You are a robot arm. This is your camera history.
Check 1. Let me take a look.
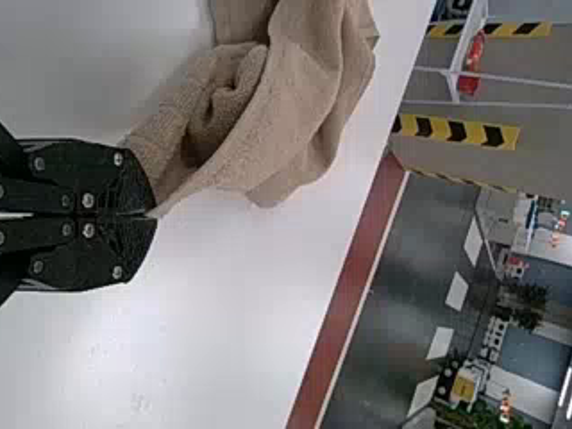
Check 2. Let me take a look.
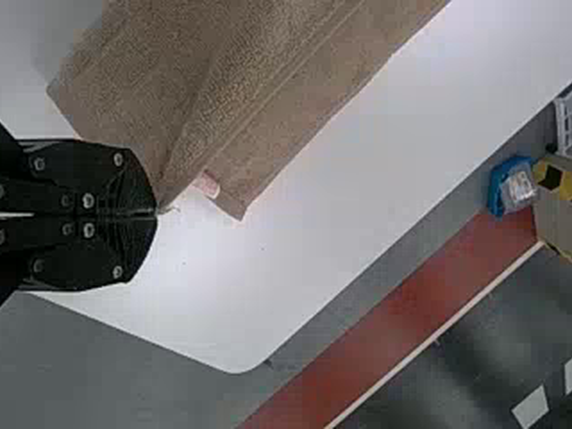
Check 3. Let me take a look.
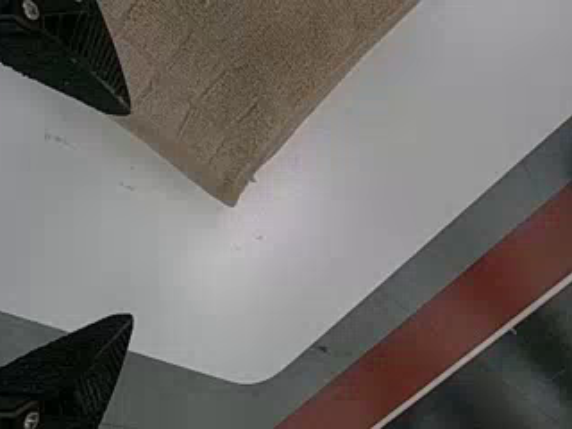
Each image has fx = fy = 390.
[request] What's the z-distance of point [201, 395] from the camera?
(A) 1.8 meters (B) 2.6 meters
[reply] A
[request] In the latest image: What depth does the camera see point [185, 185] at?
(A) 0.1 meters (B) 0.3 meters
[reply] B
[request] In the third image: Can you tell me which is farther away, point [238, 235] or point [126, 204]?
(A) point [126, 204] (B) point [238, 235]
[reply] B
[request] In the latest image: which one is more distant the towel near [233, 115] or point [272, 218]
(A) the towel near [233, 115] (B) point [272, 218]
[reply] B
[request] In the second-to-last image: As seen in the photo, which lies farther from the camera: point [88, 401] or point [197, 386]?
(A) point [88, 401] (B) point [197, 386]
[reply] B
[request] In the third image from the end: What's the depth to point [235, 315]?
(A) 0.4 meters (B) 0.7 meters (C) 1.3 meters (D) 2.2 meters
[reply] A
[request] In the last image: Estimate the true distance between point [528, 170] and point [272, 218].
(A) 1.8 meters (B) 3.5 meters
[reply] A
